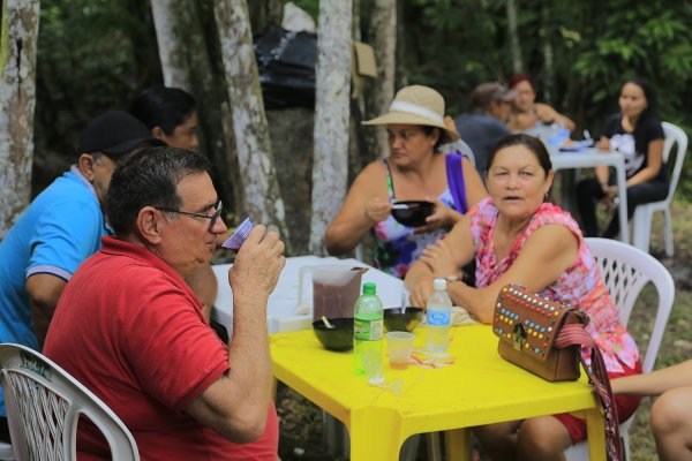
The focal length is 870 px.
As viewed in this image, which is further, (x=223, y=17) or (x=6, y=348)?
(x=223, y=17)

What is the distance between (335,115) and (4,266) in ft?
6.39

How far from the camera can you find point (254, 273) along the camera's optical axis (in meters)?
2.11

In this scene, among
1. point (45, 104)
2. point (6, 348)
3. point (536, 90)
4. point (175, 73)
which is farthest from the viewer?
point (536, 90)

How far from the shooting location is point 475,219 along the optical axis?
3.47m

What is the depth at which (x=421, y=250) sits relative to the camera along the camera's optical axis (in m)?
4.09

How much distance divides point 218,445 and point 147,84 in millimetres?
6900

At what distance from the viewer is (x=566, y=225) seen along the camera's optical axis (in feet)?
10.1

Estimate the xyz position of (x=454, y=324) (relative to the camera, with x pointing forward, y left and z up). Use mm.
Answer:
(2922, -366, -315)

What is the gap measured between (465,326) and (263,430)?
3.89 ft

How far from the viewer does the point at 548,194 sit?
134 inches

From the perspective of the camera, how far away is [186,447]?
1986mm

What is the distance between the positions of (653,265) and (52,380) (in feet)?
7.70

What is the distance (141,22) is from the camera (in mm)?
8289

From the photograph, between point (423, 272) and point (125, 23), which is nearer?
point (423, 272)

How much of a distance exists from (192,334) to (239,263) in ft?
1.03

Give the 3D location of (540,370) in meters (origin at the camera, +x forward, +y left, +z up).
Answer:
(2.43, -0.54, -0.39)

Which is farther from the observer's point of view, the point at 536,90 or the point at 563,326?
the point at 536,90

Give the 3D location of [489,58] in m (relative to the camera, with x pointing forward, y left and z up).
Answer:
(11.04, -1.82, 2.18)

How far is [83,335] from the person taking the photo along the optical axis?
1.91 meters

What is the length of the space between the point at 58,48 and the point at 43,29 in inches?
11.2

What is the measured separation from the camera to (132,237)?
81.4 inches

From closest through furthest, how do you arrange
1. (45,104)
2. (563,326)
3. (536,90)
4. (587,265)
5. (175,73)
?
1. (563,326)
2. (587,265)
3. (175,73)
4. (45,104)
5. (536,90)
